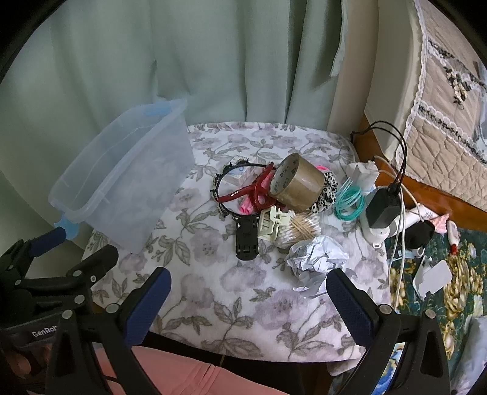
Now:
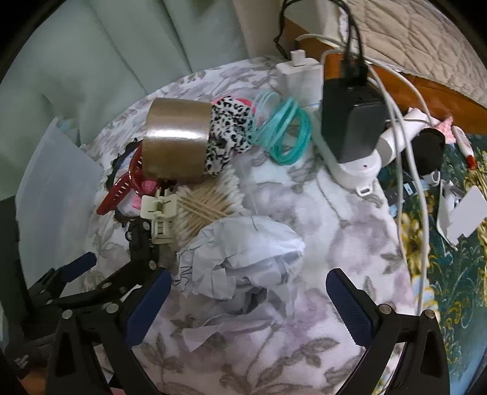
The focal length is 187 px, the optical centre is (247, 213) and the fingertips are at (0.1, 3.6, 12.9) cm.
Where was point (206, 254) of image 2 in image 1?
[316, 248]
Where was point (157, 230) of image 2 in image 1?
[273, 229]
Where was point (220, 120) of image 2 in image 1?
[329, 187]
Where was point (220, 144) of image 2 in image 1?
[327, 199]
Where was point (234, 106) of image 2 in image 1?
[332, 180]
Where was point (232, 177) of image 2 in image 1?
[318, 216]
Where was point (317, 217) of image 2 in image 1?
[352, 251]
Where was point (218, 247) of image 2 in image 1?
[321, 246]
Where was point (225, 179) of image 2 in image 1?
[314, 216]
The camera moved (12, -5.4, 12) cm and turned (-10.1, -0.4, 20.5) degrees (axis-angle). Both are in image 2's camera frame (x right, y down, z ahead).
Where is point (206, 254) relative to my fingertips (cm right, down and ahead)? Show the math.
In image 1: (316, 248)
Lens distortion: too large to triangulate
Estimated depth: about 11.0 cm
Right of the camera = (x - centre x) * depth / focal length = (206 - 247) * 11.0 / 187 = -2.4 cm
Down from the camera = (y - centre y) * depth / focal length = (254 - 213) * 11.0 / 187 = 2.4 cm
From the fingertips = (right, down, depth) - fingertips = (-2.4, 2.4, 11.0) - (0.1, 3.6, 12.9) = (-2.5, -1.2, -1.9) cm
Between the fingers? maybe
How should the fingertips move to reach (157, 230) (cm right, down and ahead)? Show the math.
In image 1: (273, 229)
Lens distortion: small
Without the rotation = (273, 229) rotated by (10.1, 0.4, -20.5) degrees = (273, 186)
Disparity in x = 273 - 157 = 116 px
Pixels from centre = 273 - 247 = 26 px
Depth = (focal length * move right - pixels from centre * move ahead) / disparity = (187 * 12 - 26 * 12) / 116 = (2244 - 312) / 116 = 1932 / 116 = 16.7 cm
Right of the camera: about -8.8 cm
Down from the camera: about 1.6 cm
From the fingertips = (right, down, depth) - fingertips = (-8.8, 1.6, 16.7) - (0.1, 3.6, 12.9) = (-8.9, -2.0, 3.8) cm
Between the fingers? no
